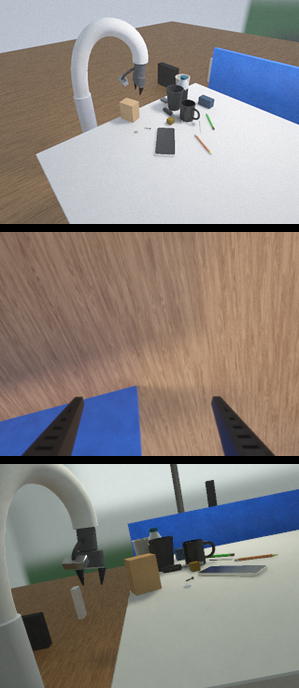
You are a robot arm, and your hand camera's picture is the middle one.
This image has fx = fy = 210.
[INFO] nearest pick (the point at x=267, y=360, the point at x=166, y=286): The point at x=166, y=286.
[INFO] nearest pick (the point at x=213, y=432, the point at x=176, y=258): The point at x=176, y=258.
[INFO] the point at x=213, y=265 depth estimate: 70.5 cm.
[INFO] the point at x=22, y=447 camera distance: 75.7 cm.
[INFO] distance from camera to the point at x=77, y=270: 67.1 cm.
